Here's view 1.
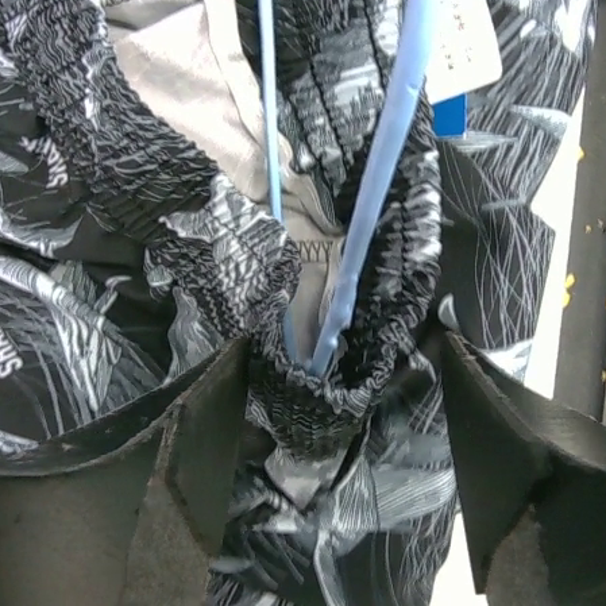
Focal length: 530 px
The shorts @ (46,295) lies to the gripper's left.
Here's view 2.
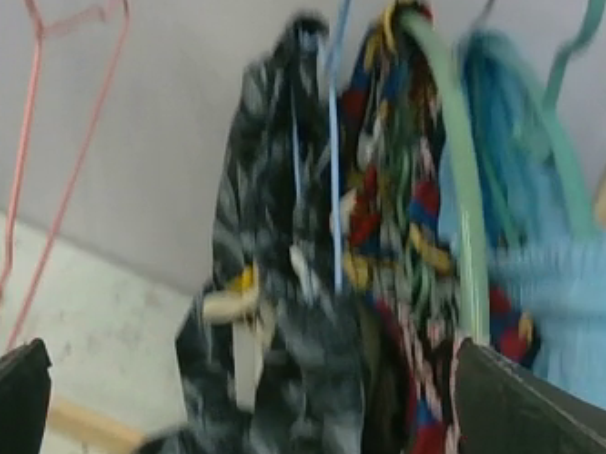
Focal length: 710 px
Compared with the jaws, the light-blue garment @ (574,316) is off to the right.
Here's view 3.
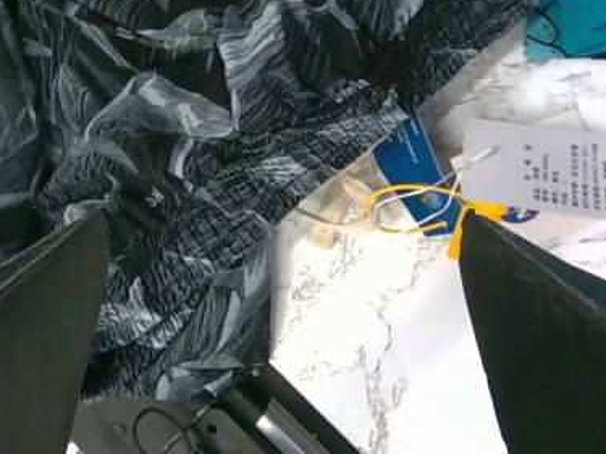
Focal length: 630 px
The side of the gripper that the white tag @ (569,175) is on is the right.
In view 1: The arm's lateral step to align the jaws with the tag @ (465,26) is 0.036 m right.
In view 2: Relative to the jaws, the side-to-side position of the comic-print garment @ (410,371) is 0.079 m right.
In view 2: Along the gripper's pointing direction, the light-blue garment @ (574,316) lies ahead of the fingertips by 0.083 m.
